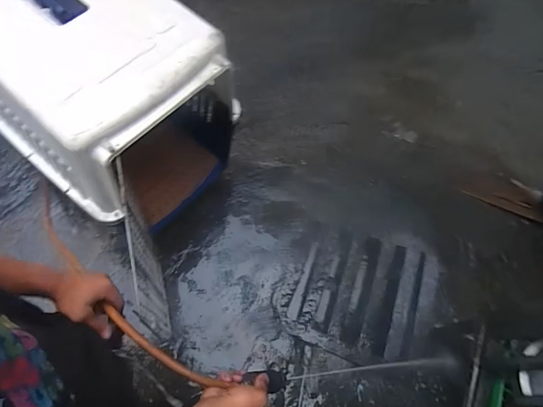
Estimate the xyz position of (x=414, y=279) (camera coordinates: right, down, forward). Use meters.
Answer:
(0.504, 0.270, 1.363)

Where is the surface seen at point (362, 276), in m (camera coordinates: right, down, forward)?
(0.326, 0.267, 1.379)

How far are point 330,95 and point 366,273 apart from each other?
81.6cm

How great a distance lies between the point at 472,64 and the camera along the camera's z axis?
6.540 feet

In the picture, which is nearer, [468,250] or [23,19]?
[23,19]

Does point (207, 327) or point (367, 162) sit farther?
point (367, 162)

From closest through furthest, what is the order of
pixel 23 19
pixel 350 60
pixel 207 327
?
1. pixel 23 19
2. pixel 207 327
3. pixel 350 60

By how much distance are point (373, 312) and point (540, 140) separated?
44.04 inches

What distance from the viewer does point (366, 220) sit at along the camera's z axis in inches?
57.34

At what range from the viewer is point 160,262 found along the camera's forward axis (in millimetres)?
1294

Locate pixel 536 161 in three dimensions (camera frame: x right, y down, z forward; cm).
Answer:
(115.0, -18.3, 171.9)

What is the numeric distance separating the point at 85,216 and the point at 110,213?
1.242ft

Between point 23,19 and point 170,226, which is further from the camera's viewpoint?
point 170,226

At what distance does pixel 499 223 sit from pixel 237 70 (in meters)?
1.21

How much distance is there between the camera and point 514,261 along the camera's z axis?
4.561 feet

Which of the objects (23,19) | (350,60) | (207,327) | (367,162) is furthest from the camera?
(350,60)

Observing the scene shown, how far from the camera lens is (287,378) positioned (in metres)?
1.22

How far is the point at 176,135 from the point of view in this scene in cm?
137.4

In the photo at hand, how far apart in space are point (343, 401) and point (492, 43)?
5.900 feet

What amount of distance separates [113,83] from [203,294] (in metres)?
0.77

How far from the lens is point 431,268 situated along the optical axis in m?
1.38

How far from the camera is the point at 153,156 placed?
4.498 feet

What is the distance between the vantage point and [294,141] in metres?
1.61
